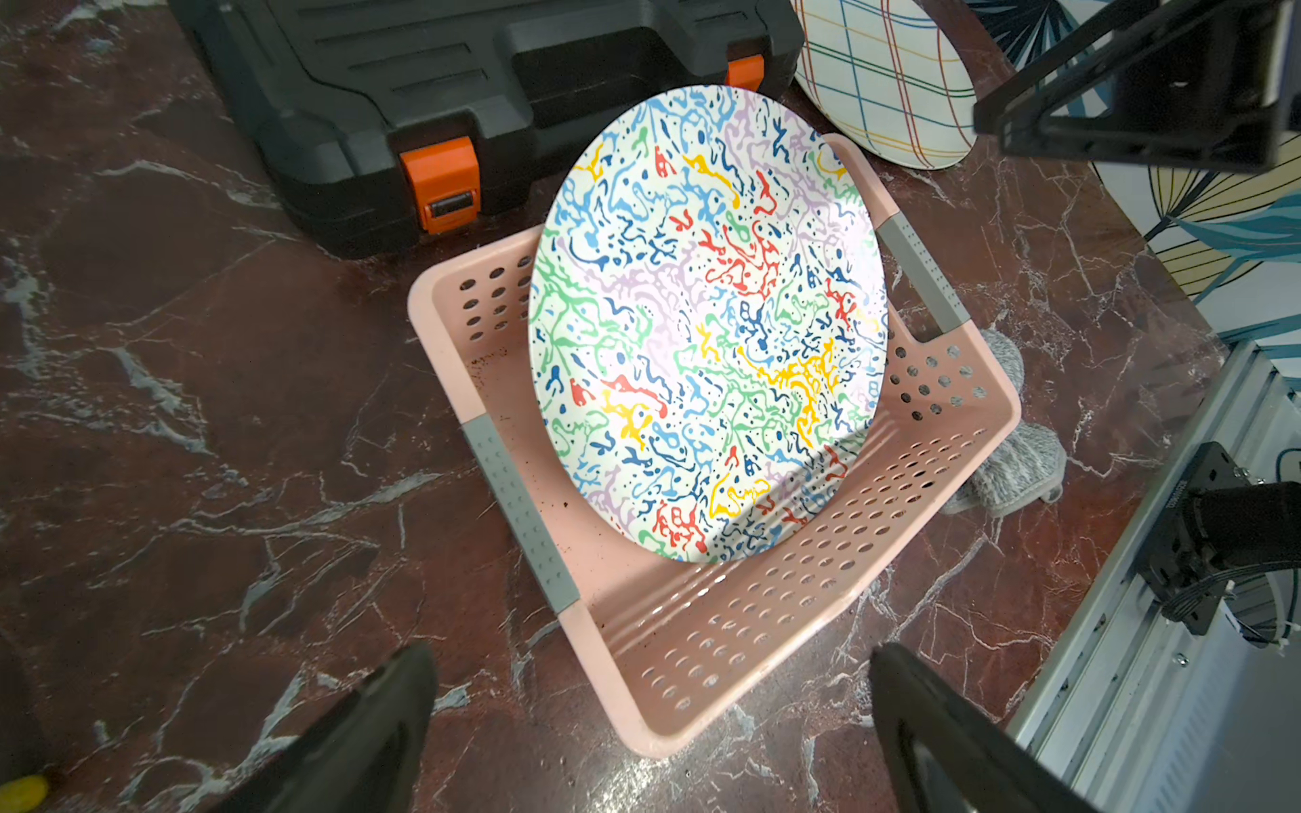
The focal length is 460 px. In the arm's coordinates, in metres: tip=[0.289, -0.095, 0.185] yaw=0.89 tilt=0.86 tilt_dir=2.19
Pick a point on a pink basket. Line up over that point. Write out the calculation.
Pink basket: at (703, 635)
Going straight down, the gripper lands at: (580, 626)
Offset right in the image ≈ 0.072 m
Offset up in the image ≈ -0.008 m
Image right, in the arm's axes = (cos(yaw), sin(yaw)) = (cos(0.89), sin(0.89)) = (0.629, 0.777)
Image up, in the arm's axes = (-sin(yaw), cos(yaw)) = (-0.777, 0.629)
Move = offset right · image right + offset up · image up = 0.072 · (0.629, 0.777) + (-0.008) · (-0.777, 0.629) = (0.052, 0.051) m
New position = tip + move = (0.289, -0.095) + (0.052, 0.051) = (0.341, -0.044) m
Length of the move = √(0.052² + 0.051²) = 0.073 m
Lined up already (within 0.02 m)? 0.073 ≥ 0.02, so no
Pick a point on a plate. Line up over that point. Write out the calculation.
Plate: at (703, 323)
Going straight down, the gripper lands at: (580, 626)
Offset right in the image ≈ 0.067 m
Offset up in the image ≈ 0.148 m
Image right, in the arm's axes = (cos(yaw), sin(yaw)) = (cos(0.89), sin(0.89)) = (0.629, 0.777)
Image up, in the arm's axes = (-sin(yaw), cos(yaw)) = (-0.777, 0.629)
Move = offset right · image right + offset up · image up = 0.067 · (0.629, 0.777) + 0.148 · (-0.777, 0.629) = (-0.073, 0.145) m
New position = tip + move = (0.289, -0.095) + (-0.073, 0.145) = (0.216, 0.050) m
Length of the move = √((-0.073)² + 0.145²) = 0.162 m
Lined up already (within 0.02 m)? 0.162 ≥ 0.02, so no
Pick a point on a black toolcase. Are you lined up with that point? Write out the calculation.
Black toolcase: at (492, 85)
Going straight down, the gripper lands at: (580, 626)
Offset right in the image ≈ -0.060 m
Offset up in the image ≈ 0.246 m
Image right, in the arm's axes = (cos(yaw), sin(yaw)) = (cos(0.89), sin(0.89)) = (0.629, 0.777)
Image up, in the arm's axes = (-sin(yaw), cos(yaw)) = (-0.777, 0.629)
Move = offset right · image right + offset up · image up = -0.060 · (0.629, 0.777) + 0.246 · (-0.777, 0.629) = (-0.229, 0.108) m
New position = tip + move = (0.289, -0.095) + (-0.229, 0.108) = (0.060, 0.013) m
Length of the move = √((-0.229)² + 0.108²) = 0.253 m
Lined up (within 0.02 m)? 0.253 ≥ 0.02, so no
